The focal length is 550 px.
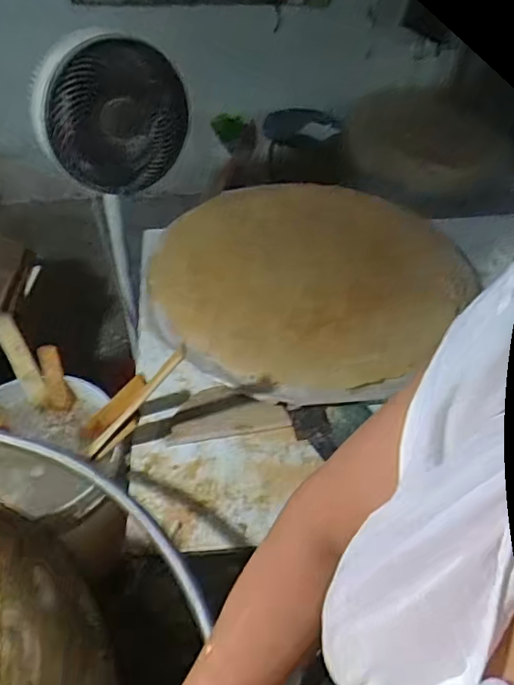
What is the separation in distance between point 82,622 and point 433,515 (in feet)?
1.35

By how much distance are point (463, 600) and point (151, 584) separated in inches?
16.07

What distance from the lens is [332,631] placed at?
33.0 cm

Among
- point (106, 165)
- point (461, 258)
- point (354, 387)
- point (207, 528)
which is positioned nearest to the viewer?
point (207, 528)

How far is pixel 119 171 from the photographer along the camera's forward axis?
1099 mm

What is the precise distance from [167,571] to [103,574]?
0.07m

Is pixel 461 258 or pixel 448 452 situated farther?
pixel 461 258

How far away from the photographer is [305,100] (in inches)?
79.19

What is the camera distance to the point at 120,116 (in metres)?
1.01

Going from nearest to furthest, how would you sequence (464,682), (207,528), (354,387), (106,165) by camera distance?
(464,682)
(207,528)
(354,387)
(106,165)

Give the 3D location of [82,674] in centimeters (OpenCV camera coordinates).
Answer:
(-16.3, 30.9, 51.2)

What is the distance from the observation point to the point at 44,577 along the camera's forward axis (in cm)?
55.9

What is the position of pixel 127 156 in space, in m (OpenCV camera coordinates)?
(-0.255, -0.367, 1.084)

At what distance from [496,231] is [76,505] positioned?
1072 millimetres

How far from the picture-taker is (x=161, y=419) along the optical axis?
0.93m

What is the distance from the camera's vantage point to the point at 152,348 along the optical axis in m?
1.08

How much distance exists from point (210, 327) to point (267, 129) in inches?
51.12

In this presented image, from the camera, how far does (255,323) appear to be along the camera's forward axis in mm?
1030

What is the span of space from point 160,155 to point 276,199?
27.5cm

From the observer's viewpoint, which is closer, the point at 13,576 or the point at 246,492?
the point at 13,576

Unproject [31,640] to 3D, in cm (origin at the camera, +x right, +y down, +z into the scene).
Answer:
(-21.4, 28.2, 52.2)

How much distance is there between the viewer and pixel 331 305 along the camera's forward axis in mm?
1062
